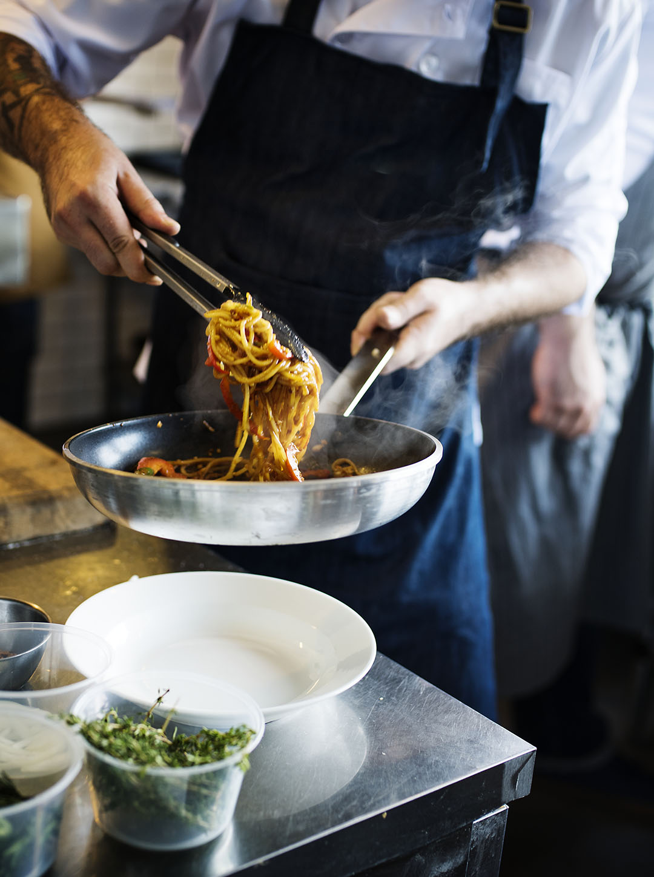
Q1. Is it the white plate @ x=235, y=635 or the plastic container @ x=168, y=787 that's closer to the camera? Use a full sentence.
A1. Weighing the white plate @ x=235, y=635 against the plastic container @ x=168, y=787 for camera distance, the nearer is the plastic container.

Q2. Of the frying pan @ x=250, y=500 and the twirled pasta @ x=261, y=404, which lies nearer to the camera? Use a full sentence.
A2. Between the frying pan @ x=250, y=500 and the twirled pasta @ x=261, y=404, the one that comes first in depth is the frying pan.

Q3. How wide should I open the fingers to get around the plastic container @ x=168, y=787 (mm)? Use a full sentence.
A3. The real width of the plastic container @ x=168, y=787 is roughly 111 millimeters.

